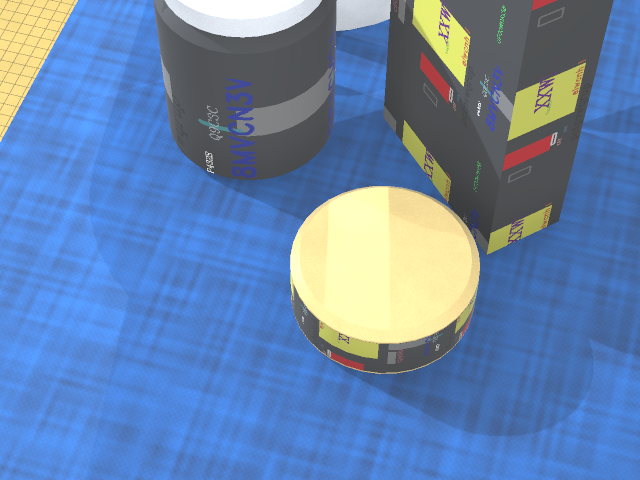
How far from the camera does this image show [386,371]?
616mm

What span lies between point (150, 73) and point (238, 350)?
176mm

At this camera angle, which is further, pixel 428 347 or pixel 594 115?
pixel 594 115

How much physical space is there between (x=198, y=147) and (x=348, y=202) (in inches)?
3.34

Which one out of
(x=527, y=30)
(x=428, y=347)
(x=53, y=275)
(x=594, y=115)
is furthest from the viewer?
(x=594, y=115)

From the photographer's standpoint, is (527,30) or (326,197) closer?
(527,30)

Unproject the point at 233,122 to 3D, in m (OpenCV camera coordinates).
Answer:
(-0.040, -0.055, 0.643)

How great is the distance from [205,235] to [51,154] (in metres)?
0.094

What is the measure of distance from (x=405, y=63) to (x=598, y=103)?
121 mm

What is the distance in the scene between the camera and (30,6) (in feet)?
6.578

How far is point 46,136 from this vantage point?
0.701 meters

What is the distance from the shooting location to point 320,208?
0.633m

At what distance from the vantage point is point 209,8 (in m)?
0.592

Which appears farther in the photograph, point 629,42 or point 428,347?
point 629,42

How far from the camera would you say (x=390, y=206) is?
2.075 feet

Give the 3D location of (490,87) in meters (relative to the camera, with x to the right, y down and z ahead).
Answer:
(0.072, -0.064, 0.583)

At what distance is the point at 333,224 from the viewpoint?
627 mm

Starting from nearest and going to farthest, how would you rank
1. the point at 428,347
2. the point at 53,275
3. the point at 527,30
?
1. the point at 527,30
2. the point at 428,347
3. the point at 53,275

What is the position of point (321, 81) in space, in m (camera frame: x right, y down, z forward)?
(0.001, -0.074, 0.647)

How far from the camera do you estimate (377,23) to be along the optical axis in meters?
0.747

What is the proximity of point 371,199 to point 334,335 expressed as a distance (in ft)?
0.230

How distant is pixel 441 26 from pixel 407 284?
0.372 feet

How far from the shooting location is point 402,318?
1.961 ft
